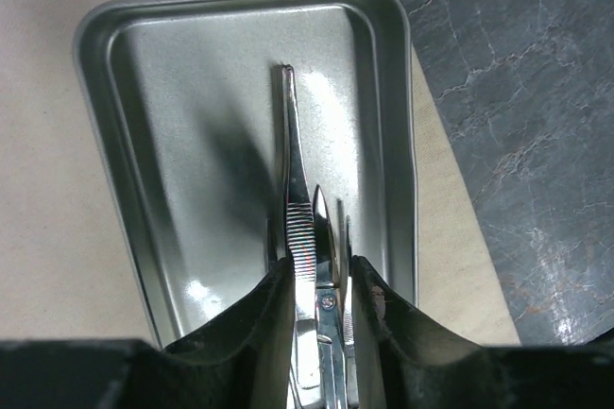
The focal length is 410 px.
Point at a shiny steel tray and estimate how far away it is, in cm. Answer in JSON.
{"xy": [180, 58], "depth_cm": 12.7}
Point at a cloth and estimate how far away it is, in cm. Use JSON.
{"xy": [27, 276], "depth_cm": 13.7}
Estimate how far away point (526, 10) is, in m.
0.151
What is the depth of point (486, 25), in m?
0.149
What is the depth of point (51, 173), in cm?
12.9
